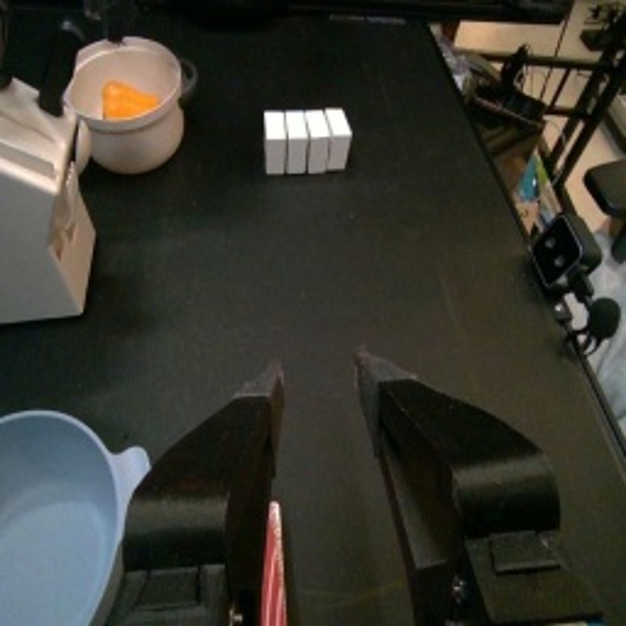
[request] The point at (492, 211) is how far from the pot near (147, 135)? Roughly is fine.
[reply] 39 centimetres
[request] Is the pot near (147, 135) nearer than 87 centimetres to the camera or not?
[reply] yes
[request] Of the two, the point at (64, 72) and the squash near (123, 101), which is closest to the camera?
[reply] the point at (64, 72)
